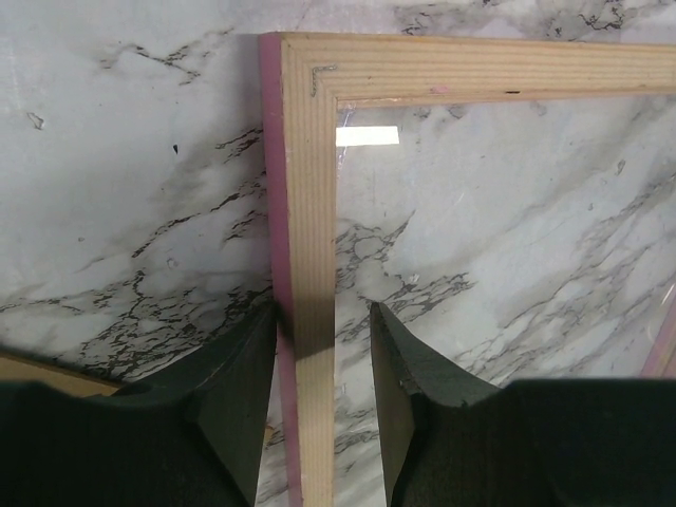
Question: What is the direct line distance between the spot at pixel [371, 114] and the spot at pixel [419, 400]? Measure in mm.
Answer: Roughly 102 mm in a straight line.

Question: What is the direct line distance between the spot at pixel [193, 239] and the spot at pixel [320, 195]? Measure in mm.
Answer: Roughly 42 mm in a straight line.

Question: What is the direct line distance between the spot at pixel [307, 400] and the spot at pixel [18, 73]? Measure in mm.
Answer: Roughly 129 mm in a straight line.

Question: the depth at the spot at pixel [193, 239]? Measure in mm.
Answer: Approximately 129 mm.

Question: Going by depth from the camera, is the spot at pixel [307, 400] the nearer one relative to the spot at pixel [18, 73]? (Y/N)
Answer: N

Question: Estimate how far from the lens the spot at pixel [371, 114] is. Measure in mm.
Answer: The camera is 138 mm from the spot at pixel [371, 114].

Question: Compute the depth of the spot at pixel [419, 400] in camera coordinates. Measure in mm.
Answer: Approximately 64 mm.

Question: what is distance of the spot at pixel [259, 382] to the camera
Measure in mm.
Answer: Maybe 113 mm.

